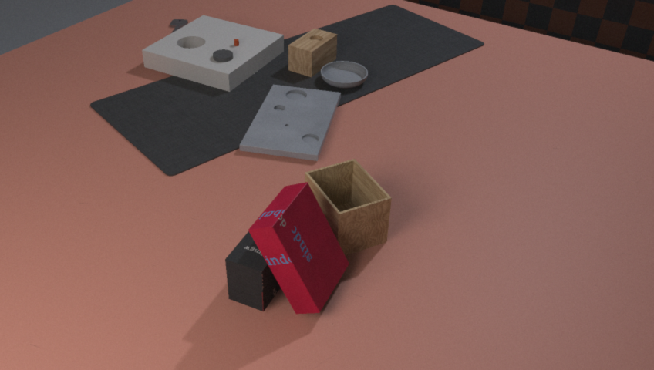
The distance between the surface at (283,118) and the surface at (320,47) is 163mm.
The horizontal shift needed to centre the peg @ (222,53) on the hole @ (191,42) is 74mm.
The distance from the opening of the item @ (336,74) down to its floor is 11mm.
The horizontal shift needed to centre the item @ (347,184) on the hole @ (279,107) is 245mm.
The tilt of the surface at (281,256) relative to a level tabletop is 90°.
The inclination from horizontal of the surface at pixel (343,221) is 90°.
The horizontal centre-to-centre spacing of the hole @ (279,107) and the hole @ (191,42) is 211mm.
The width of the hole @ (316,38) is 20mm.
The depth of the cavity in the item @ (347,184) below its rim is 55mm.
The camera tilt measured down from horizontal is 37°.
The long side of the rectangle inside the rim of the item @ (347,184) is 70mm.
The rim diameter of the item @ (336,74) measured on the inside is 65mm.
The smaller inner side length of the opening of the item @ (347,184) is 54mm.
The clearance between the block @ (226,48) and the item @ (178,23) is 34mm.
